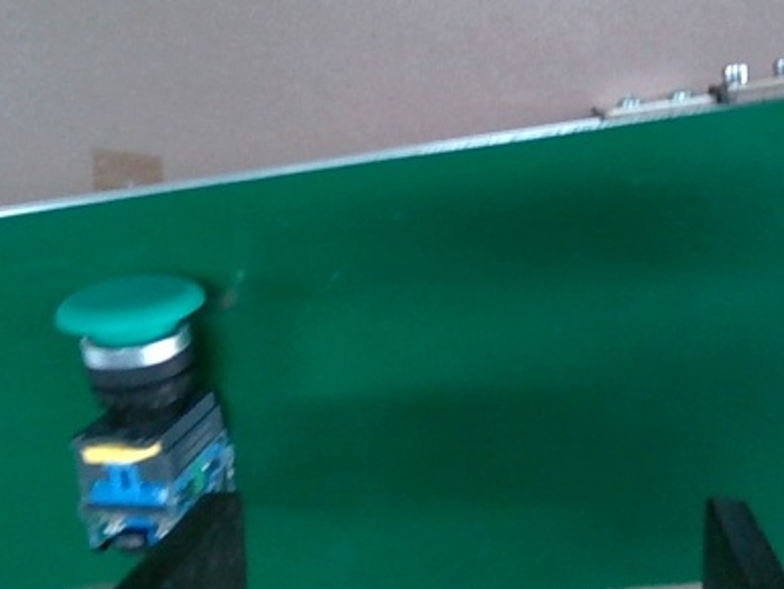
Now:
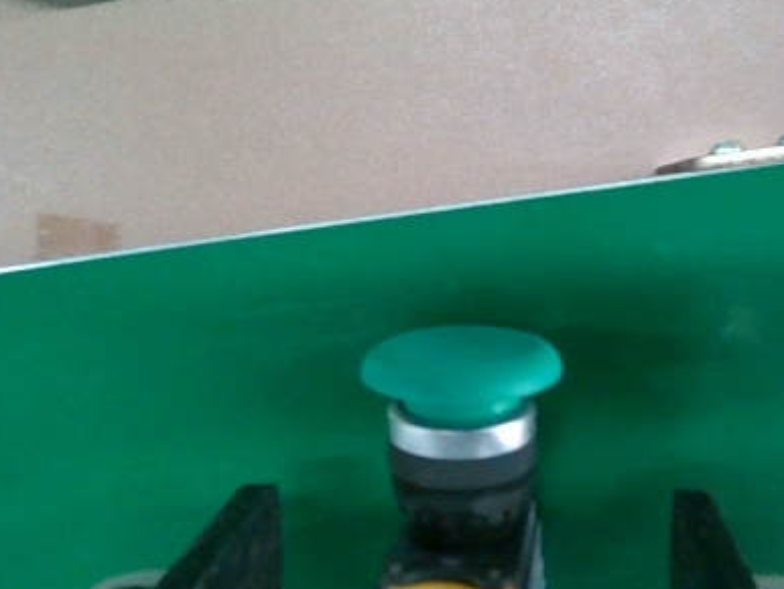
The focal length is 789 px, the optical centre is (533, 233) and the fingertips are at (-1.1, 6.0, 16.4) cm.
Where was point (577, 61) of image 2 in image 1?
[528, 19]
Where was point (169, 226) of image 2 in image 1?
[200, 158]
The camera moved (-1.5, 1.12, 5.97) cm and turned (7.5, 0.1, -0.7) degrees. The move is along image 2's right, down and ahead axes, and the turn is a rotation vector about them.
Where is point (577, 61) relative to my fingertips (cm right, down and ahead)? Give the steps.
Same point in image 1: (528, 19)
Lens distortion: small
Without the rotation = (528, 19) rotated by (-7.5, -0.1, 0.7) degrees = (529, 127)
Parallax in y = 127 − 61 = 66 px
Pixels from centre = 127 − 233 = -106 px
Depth = (focal length × move down − pixels from centre × move ahead) ÷ parallax = (789 × 1.12 − (-106) × 5.97) ÷ 66 = (883.68 − (-632.82)) ÷ 66 = 1516.5 ÷ 66 = 23.0 cm
Right of the camera = (x − centre x) × depth ÷ focal length = (577 − 533) × 23.0 ÷ 789 = 1.3 cm
Down from the camera = (y − centre y) × depth ÷ focal length = (61 − 233) × 23.0 ÷ 789 = -5.0 cm
Offset = (right, down, depth) − fingertips = (1.3, -5.0, 23.0) − (-1.1, 6.0, 16.4) = (2.4, -11.0, 6.6) cm
Between the fingers? no
